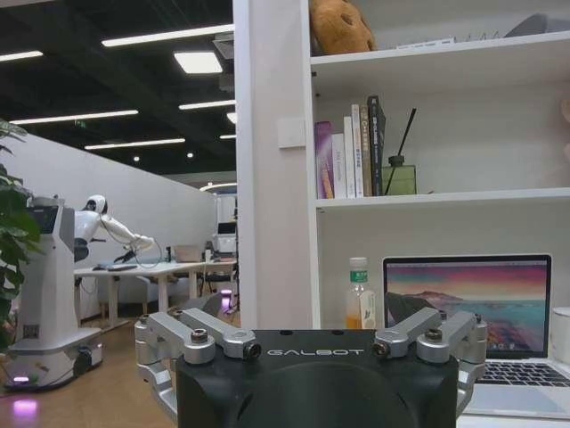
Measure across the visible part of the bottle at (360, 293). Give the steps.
Physical size ≈ 6.0 cm
Edges: (347, 293), (373, 293)
Apparent size = 373 - 347 = 26 px
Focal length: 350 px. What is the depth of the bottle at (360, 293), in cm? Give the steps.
Distance from the camera = focal length · physical size / apparent size = 350 · 6.0 / 26 = 80.8 cm
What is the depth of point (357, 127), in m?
0.873
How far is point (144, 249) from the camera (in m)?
3.224
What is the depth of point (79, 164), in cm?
435.9
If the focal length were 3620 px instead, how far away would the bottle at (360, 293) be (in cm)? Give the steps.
Distance from the camera = focal length · physical size / apparent size = 3620 · 6.0 / 26 = 835.4 cm
